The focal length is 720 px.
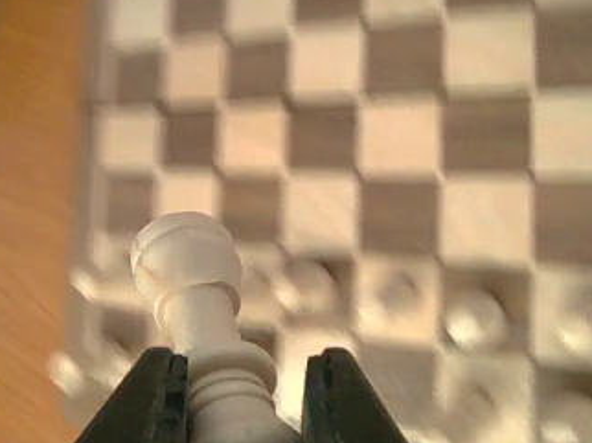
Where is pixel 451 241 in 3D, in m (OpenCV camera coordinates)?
(0.053, 0.006, 0.257)

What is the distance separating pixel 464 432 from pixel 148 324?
0.442 ft

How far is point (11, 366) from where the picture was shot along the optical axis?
0.380m

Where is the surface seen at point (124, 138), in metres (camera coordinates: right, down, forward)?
(-0.078, -0.037, 0.319)

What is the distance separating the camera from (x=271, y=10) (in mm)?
287

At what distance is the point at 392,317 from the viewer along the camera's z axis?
0.266 meters

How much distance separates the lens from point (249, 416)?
75mm

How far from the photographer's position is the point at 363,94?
270 millimetres

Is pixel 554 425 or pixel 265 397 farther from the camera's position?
pixel 554 425

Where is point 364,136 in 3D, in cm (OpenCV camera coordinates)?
(2.5, -3.2, 27.0)

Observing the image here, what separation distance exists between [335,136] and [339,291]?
0.058 meters

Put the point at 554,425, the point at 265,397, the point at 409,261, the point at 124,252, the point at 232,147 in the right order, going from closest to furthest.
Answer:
1. the point at 265,397
2. the point at 554,425
3. the point at 409,261
4. the point at 232,147
5. the point at 124,252

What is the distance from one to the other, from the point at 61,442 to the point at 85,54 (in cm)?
19.2

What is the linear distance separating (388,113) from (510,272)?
0.070 metres

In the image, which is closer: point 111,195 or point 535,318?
point 535,318

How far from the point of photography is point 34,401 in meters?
0.373

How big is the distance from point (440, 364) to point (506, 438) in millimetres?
30

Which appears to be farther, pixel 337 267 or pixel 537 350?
pixel 337 267

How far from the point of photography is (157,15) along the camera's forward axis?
1.024 feet

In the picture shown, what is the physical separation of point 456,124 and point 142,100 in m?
0.140

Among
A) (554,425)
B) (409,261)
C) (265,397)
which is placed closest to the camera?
(265,397)

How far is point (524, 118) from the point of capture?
0.805 feet

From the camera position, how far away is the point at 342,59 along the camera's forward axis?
0.274 metres
